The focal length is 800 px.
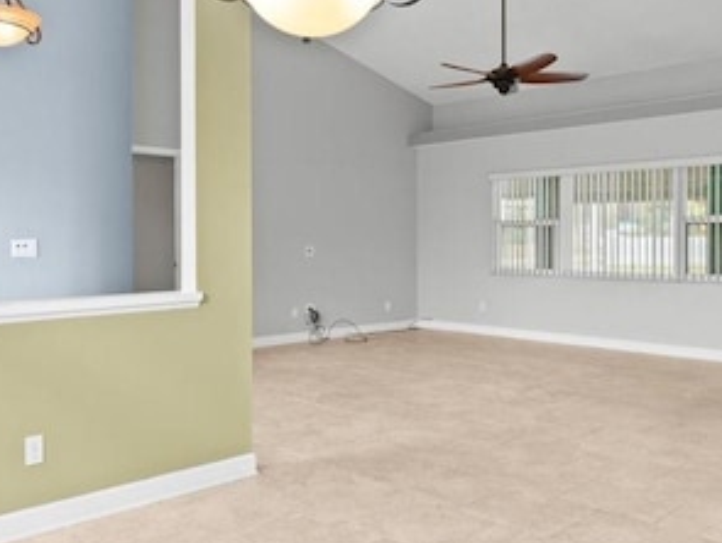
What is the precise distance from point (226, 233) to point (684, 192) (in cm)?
552

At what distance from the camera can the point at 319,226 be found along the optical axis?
29.2 ft

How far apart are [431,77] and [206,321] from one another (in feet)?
20.6

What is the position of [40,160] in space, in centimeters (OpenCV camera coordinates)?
(-223, -78, 548)

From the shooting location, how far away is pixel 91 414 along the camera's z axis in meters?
3.36

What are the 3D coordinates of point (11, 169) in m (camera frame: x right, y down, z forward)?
(-2.37, -0.69, 5.36)

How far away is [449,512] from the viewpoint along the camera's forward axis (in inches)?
136

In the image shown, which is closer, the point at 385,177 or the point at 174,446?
the point at 174,446

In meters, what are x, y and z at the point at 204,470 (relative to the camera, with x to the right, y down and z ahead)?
(-0.73, 0.92, 3.74)

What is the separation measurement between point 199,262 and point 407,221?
6395mm

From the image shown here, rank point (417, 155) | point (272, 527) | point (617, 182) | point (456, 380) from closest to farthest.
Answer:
point (272, 527) < point (456, 380) < point (617, 182) < point (417, 155)

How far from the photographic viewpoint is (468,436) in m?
4.75

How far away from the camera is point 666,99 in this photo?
7.86 meters

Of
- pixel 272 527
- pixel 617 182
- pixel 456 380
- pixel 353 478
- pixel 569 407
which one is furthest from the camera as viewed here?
pixel 617 182

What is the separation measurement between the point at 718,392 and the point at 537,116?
396 cm

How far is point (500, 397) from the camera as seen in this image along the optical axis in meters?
5.86

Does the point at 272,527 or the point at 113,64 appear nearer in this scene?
the point at 272,527

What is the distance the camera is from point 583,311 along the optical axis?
28.1 feet

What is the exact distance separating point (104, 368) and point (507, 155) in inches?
261

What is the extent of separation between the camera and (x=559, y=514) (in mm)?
3440

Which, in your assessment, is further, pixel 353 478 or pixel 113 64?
pixel 113 64

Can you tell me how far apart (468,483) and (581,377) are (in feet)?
10.1

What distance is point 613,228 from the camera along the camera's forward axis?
8.41 m
